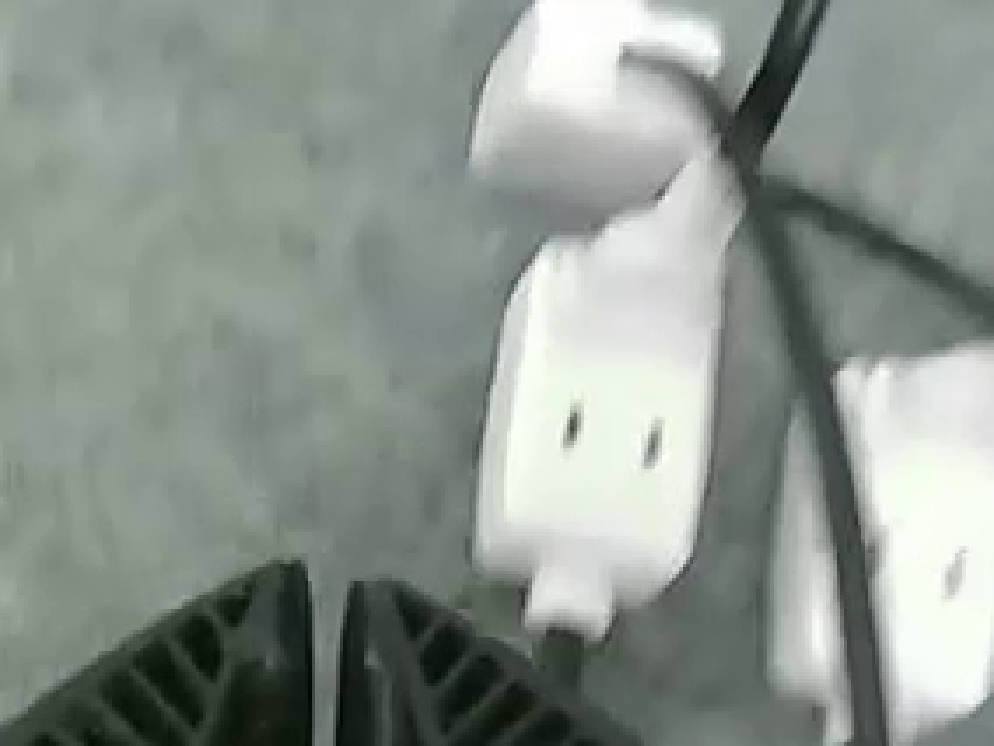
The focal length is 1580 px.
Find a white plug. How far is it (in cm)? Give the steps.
Position in the image: (603, 390)
Endpoints: (495, 381), (713, 408)
Apparent span = sqrt((713 - 495)**2 + (408 - 381)**2) = 220 px
Actual span ~ 3.2 cm
Depth = focal length * actual span / apparent span = 1580 * 3.2 / 220 = 23.0 cm
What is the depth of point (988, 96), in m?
0.30
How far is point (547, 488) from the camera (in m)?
0.22
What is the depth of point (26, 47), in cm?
25.7
